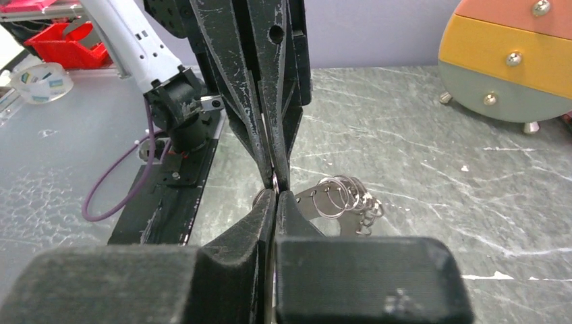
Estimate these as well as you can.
(1) Please compute the straight-line distance between pixel (485, 264) and pixel (97, 125). Use meters. Tell me briefly.
Solution: approx 0.740 meters
(2) depth from camera for pixel (506, 277)
Use meters. Tell me briefly.
Solution: Maybe 0.364 meters.
(3) Could you estimate how far pixel (37, 114) is from the camera in meters? Tell me briefly.
Solution: Looks like 0.660 meters.
(4) Estimate the camera's range to pixel (349, 66). Use meters. Tell me briefly.
Solution: Roughly 0.732 meters from the viewpoint.
(5) Depth estimate for pixel (97, 125), please. Use meters. Tell me briefly.
Solution: Roughly 0.619 meters from the viewpoint.
(6) Tell me how far into the scene pixel (250, 36) sits, measured from the camera. Use meters. Tell me briefly.
Solution: Close to 0.152 meters.
